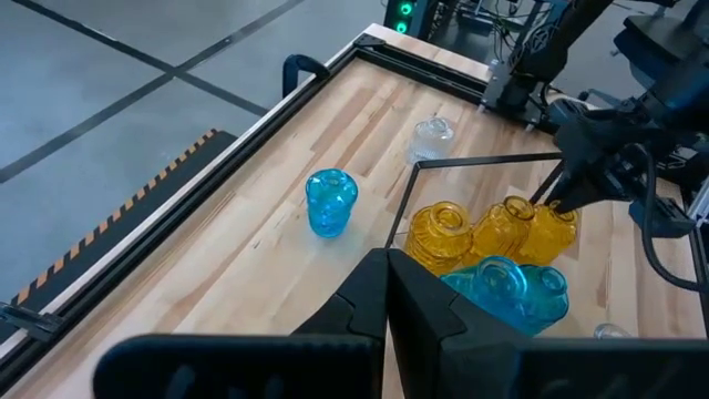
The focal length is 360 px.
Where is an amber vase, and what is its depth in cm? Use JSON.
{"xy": [439, 239], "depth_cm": 38.6}
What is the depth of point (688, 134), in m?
0.309
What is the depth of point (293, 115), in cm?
67.4
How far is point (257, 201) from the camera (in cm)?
54.2
